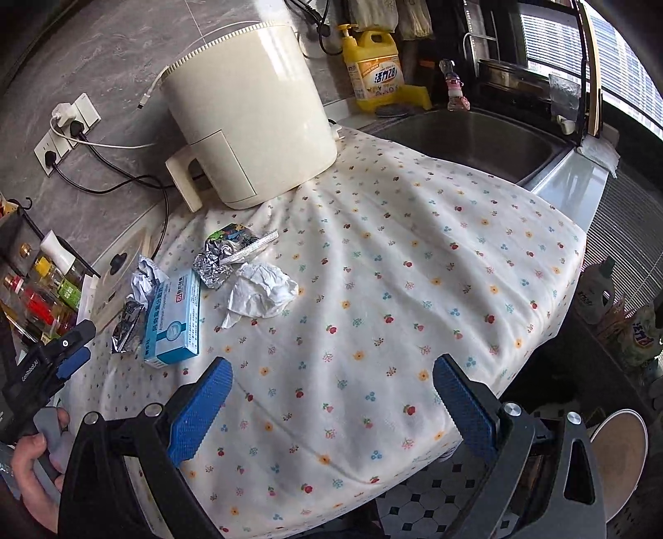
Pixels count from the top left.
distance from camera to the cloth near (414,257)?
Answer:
Estimated at 8.8 in.
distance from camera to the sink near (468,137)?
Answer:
Estimated at 18.2 in.
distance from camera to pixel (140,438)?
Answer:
Estimated at 1.9 in.
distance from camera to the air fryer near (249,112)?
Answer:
Estimated at 9.8 in.
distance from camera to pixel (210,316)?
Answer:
Estimated at 10.0 in.
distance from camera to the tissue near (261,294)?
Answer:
Estimated at 9.0 in.
